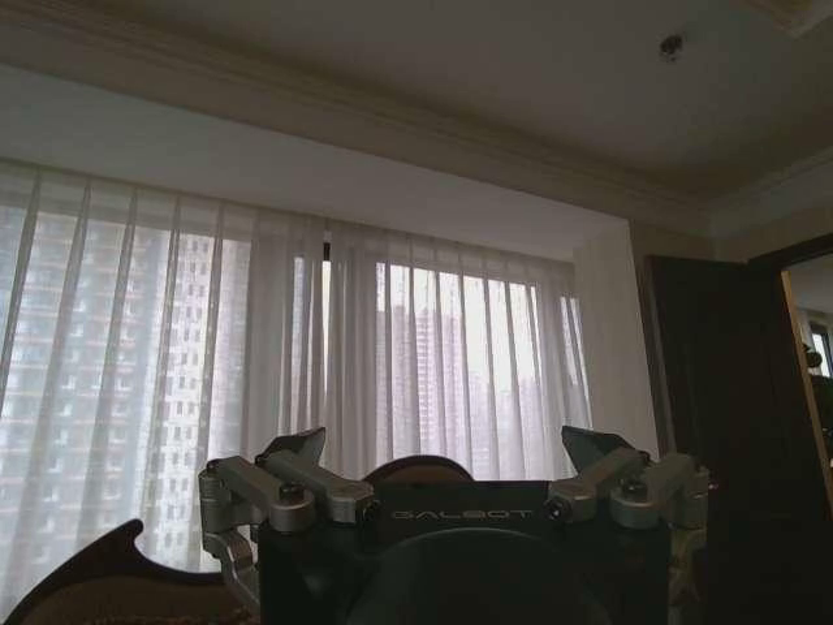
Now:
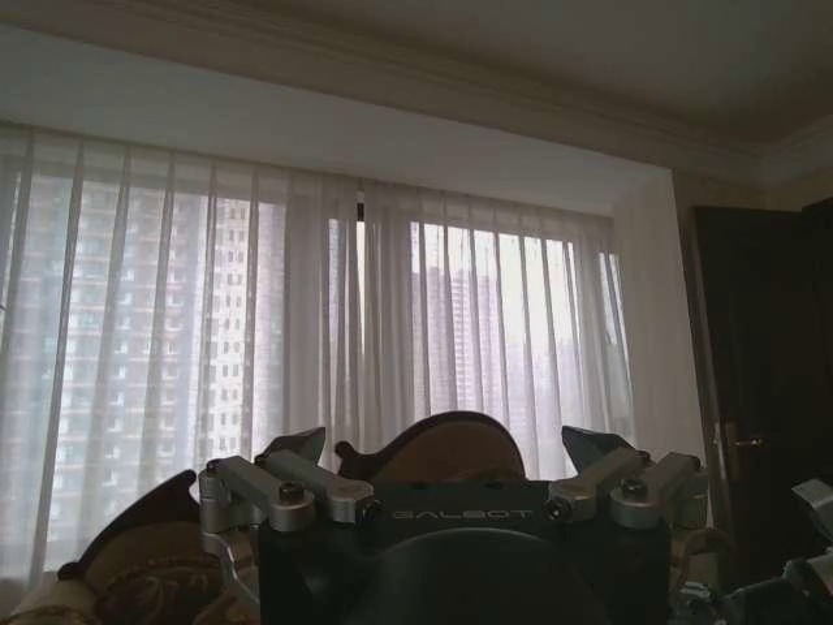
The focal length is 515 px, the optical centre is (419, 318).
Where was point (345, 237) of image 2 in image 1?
[310, 276]
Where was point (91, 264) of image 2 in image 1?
[41, 295]
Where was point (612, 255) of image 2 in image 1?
[573, 299]
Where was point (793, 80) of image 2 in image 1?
[736, 143]
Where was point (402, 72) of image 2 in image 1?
[372, 118]
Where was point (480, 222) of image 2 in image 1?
[446, 264]
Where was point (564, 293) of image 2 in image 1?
[527, 336]
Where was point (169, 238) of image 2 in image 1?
[128, 271]
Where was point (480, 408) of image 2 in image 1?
[444, 451]
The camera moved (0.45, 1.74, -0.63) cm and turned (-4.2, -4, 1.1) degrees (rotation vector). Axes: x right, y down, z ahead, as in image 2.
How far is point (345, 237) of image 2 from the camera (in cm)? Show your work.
Match in image 1: (310, 276)
Lens distortion: small
Without the rotation = (310, 276) rotated by (4.2, 4, -1.1) degrees = (345, 240)
Disparity in y = 240 - 237 = 3 px, too small to triangulate
Estimated depth ≈ 275.7 cm
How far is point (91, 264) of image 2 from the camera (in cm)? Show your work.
Match in image 1: (41, 295)
Lens distortion: small
Without the rotation = (41, 295) rotated by (4.2, 4, -1.1) degrees = (91, 266)
Disparity in y = 266 - 264 = 2 px, too small to triangulate
Estimated depth ≈ 224.5 cm
